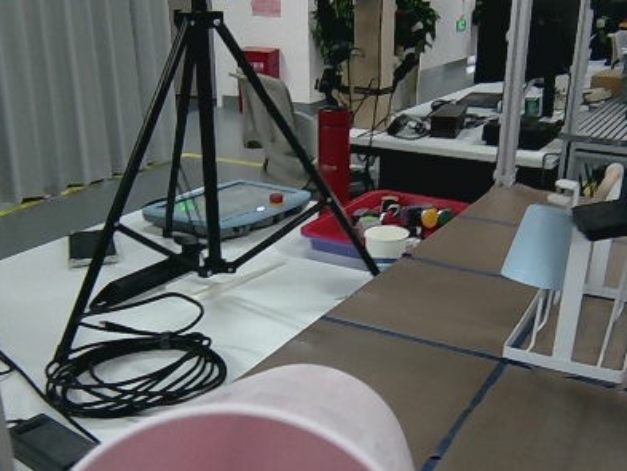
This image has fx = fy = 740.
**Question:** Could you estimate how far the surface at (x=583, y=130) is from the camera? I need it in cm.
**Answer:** From where the picture was taken, the surface at (x=583, y=130) is about 198 cm away.

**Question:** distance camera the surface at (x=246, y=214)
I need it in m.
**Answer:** Seen from the camera, the surface at (x=246, y=214) lies at a depth of 1.45 m.

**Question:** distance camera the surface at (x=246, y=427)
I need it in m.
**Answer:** From the viewpoint of this photo, the surface at (x=246, y=427) is 0.20 m away.

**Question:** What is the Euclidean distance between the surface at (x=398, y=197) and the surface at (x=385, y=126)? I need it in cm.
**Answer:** The distance of the surface at (x=398, y=197) from the surface at (x=385, y=126) is about 85 cm.

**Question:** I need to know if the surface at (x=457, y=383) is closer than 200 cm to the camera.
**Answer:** Yes.

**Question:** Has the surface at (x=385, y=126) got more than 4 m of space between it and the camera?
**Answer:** No.

